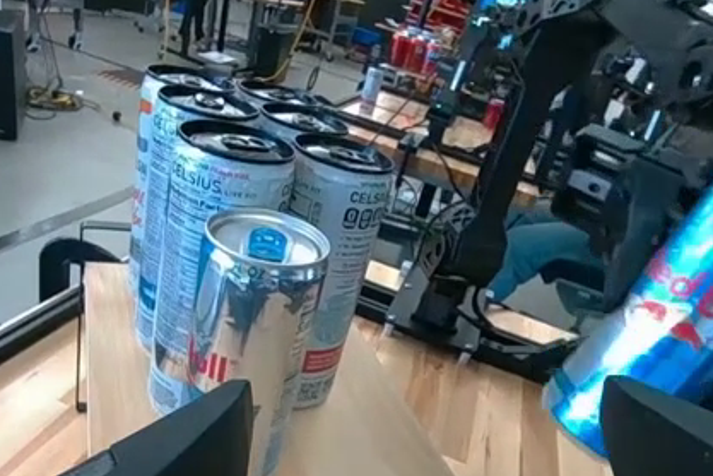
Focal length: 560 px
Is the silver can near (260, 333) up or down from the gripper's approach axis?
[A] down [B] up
A
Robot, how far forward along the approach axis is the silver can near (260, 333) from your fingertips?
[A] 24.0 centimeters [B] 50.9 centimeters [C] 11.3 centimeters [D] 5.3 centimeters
C
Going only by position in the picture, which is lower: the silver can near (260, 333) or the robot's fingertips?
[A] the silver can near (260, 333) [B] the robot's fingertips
B
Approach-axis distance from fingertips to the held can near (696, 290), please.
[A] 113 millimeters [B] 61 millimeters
A
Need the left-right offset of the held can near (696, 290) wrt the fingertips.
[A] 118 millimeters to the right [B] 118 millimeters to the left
A
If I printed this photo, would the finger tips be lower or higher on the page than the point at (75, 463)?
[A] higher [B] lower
A
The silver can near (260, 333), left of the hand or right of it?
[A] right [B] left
B
